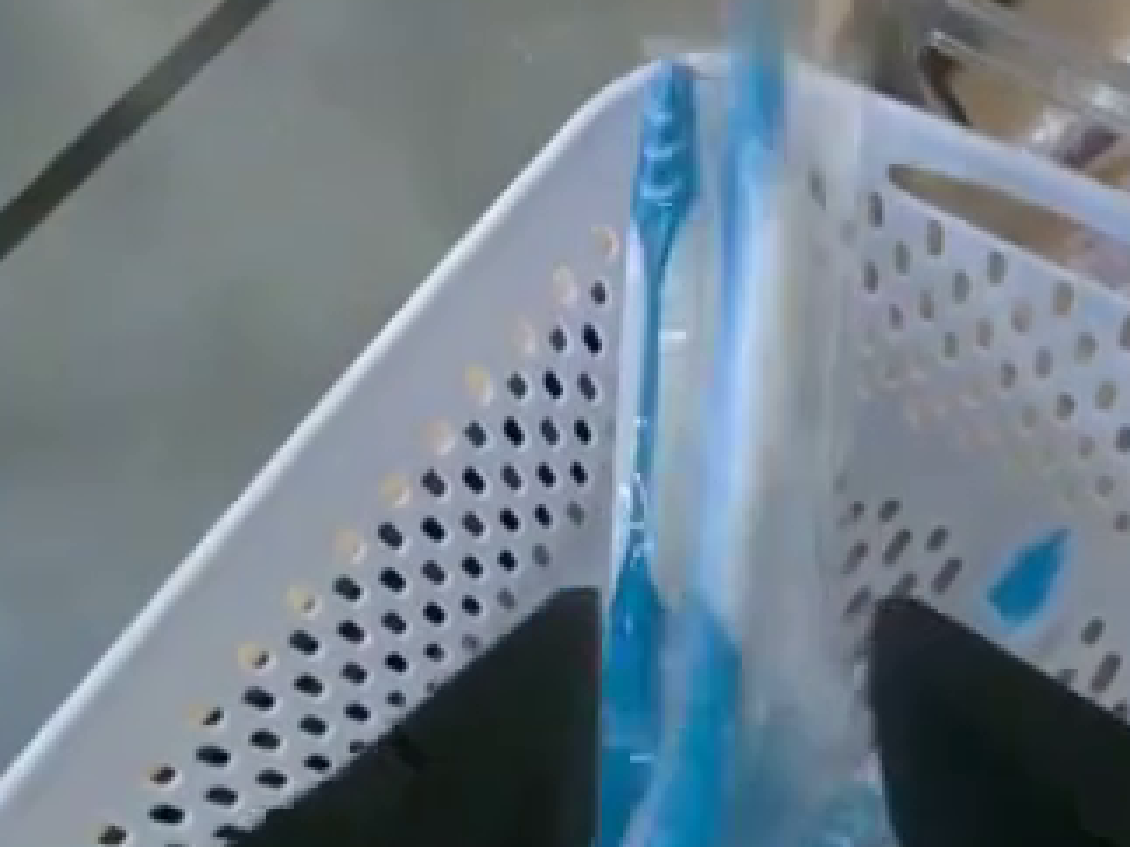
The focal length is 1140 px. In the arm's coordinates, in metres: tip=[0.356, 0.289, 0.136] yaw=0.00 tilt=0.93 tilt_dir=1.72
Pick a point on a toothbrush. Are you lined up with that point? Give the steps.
Toothbrush: pixel (666, 194)
Where the gripper would land if lowered straight down: (800, 833)
Error right in the image ≈ -0.009 m
Error up in the image ≈ 0.082 m
Image right, in the arm's axes = (cos(yaw), sin(yaw)) = (cos(0.00), sin(0.00)) = (1.000, 0.000)
Image up, in the arm's axes = (-sin(yaw), cos(yaw)) = (0.000, 1.000)
Move = error right × image right + error up × image up = -0.009 × (1.000, 0.000) + 0.082 × (0.000, 1.000) = (-0.009, 0.082) m
Goal = tip + move = (0.356, 0.289) + (-0.009, 0.082) = (0.347, 0.371) m
Distance to move = √((-0.009)² + 0.082²) = 0.082 m
Lined up (within 0.02 m)? 0.082 ≥ 0.02, so no
